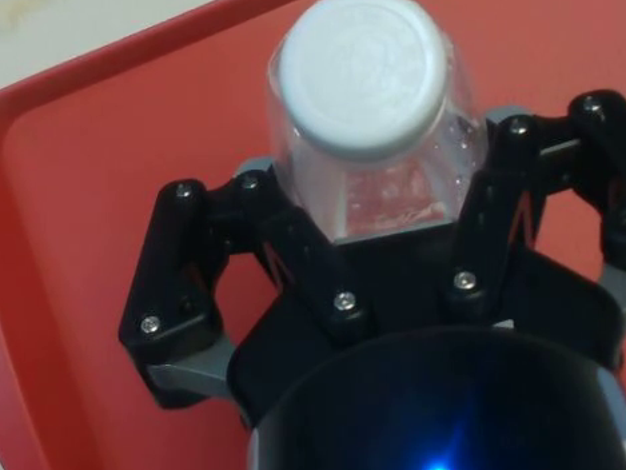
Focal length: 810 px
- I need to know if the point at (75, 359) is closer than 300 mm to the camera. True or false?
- false
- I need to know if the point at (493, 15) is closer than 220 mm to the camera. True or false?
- false
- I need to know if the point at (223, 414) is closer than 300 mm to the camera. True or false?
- false
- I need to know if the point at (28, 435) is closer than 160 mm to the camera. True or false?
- false
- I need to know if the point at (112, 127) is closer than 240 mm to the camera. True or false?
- false
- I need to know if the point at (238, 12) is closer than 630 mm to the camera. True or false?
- true
